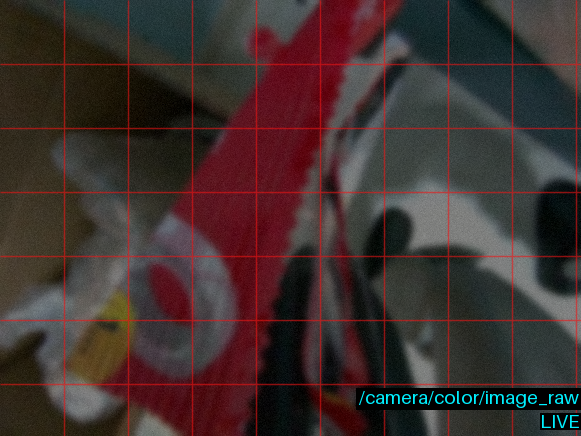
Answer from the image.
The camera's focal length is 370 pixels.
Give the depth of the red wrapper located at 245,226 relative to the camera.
3.1 inches

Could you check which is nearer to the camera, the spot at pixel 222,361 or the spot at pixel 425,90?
the spot at pixel 222,361

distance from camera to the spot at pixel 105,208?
13.4 inches

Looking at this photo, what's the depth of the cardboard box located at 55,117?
12.2 inches

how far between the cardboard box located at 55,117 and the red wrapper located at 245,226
12.2 inches

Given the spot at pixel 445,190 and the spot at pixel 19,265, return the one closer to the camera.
the spot at pixel 19,265

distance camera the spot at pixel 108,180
13.6 inches

